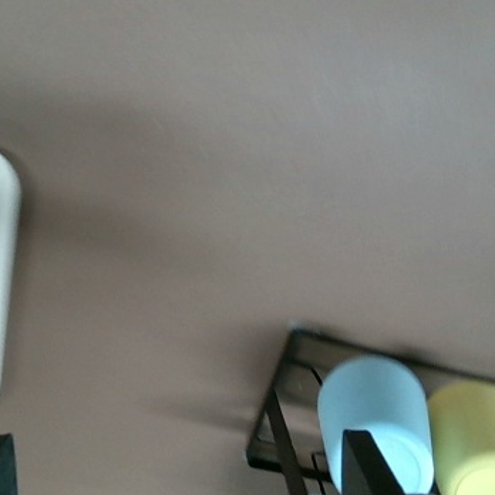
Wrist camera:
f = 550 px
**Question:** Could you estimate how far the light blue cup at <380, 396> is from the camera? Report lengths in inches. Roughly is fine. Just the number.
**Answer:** 14

